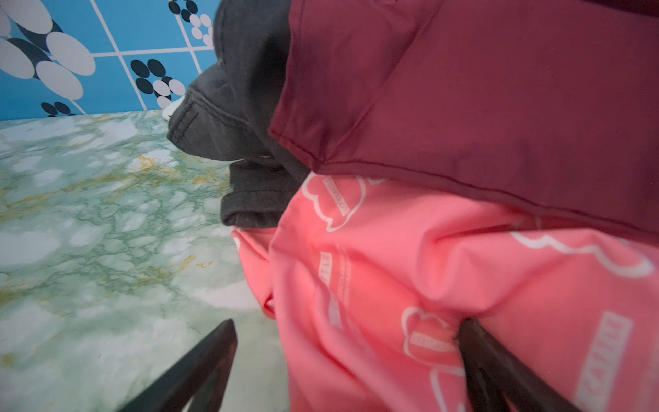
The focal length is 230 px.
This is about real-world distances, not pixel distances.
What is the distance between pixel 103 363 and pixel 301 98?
0.210 metres

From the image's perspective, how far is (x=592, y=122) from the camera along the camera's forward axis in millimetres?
82

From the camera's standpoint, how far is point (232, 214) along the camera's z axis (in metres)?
0.158

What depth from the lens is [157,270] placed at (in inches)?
7.65

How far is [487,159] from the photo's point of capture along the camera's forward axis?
0.084m

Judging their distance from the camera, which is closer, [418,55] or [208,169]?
[418,55]

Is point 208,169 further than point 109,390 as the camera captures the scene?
Yes

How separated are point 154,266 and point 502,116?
0.859 ft

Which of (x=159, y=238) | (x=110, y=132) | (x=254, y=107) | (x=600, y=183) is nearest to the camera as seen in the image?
(x=600, y=183)

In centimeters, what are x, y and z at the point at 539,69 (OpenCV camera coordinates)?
(7.4, -4.7, 8.8)

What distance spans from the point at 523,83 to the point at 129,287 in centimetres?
28.3

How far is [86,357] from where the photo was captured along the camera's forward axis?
0.155 meters

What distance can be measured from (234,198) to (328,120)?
97 mm

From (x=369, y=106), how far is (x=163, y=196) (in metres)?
0.262

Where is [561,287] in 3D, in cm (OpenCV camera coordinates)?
(7.4, 2.8, 7.9)

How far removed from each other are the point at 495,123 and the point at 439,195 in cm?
3.2

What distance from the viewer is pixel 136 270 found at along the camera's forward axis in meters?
0.195

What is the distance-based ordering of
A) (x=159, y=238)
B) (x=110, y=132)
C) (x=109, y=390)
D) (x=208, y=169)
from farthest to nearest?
1. (x=110, y=132)
2. (x=208, y=169)
3. (x=159, y=238)
4. (x=109, y=390)

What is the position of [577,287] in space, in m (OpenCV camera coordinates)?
(0.078, 0.027, 0.077)

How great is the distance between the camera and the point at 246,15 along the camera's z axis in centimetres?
10.0

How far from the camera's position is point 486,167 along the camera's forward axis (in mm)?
84

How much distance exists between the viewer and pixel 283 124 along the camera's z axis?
9.0 centimetres
